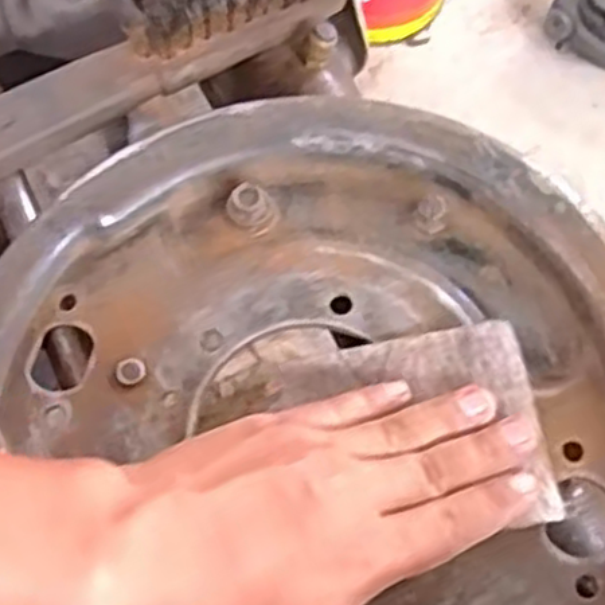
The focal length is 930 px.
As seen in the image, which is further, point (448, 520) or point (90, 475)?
point (448, 520)

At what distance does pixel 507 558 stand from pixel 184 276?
6.98 inches

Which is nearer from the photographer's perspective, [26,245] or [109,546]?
[109,546]

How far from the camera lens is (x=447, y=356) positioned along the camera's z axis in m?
0.386

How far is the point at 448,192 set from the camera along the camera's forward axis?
40.7 cm

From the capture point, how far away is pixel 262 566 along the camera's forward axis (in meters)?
0.300

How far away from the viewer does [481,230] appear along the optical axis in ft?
1.329

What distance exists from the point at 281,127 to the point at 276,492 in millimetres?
178

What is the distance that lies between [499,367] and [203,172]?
0.157 metres

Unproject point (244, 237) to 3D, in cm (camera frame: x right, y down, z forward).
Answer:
(-2.6, -2.9, 41.4)

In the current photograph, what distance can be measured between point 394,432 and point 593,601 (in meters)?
0.096

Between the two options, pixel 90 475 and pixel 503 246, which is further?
pixel 503 246

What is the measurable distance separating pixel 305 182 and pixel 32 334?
0.452 ft

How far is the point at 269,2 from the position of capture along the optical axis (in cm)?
45.0

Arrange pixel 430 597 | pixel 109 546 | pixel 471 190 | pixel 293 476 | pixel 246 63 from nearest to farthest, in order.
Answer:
pixel 109 546 → pixel 293 476 → pixel 430 597 → pixel 471 190 → pixel 246 63

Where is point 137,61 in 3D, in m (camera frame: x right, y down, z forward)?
(-0.079, -0.116, 0.444)

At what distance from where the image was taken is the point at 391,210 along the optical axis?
0.413m

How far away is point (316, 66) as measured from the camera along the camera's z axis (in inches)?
18.63

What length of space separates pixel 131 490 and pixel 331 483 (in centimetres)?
6.8

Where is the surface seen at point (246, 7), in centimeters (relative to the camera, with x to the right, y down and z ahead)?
(-2.7, -14.2, 44.4)

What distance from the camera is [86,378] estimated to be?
39.4 centimetres

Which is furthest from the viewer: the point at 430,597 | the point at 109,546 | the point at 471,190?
the point at 471,190

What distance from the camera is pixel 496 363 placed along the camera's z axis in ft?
1.243
